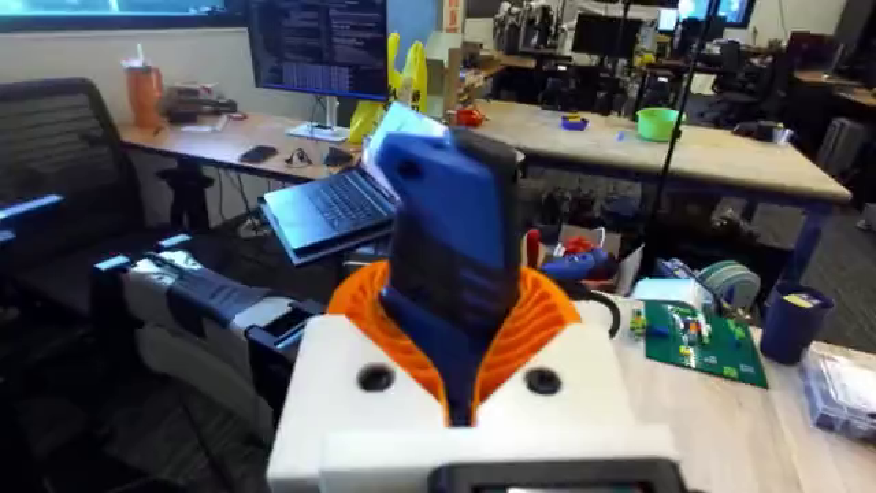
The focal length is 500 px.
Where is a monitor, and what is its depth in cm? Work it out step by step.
Location: (594, 40)
Endpoints: (575, 32), (636, 39)
Span in the image = sqrt((636 - 575)^2 + (39 - 32)^2) = 61 px
Physical span: about 53.8 cm
Depth = focal length * physical span / span in the image = 500 * 53.8 / 61 = 441.0 cm
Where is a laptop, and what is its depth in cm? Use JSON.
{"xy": [330, 214], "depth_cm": 110.4}
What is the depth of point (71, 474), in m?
1.500
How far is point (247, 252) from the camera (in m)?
2.701
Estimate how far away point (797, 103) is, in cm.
481.3
